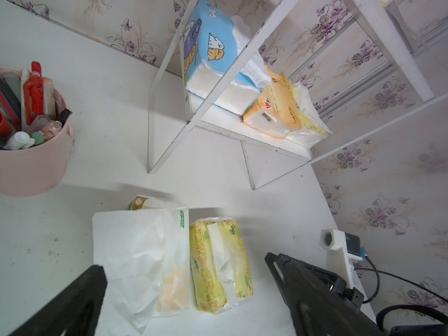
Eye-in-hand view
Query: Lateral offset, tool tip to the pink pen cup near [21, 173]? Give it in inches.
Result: 7.2 inches left.
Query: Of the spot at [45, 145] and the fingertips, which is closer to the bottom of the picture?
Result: The fingertips.
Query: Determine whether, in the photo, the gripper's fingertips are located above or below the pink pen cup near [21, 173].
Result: Below.
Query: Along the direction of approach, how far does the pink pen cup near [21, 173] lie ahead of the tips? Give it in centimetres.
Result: 11.0 centimetres.
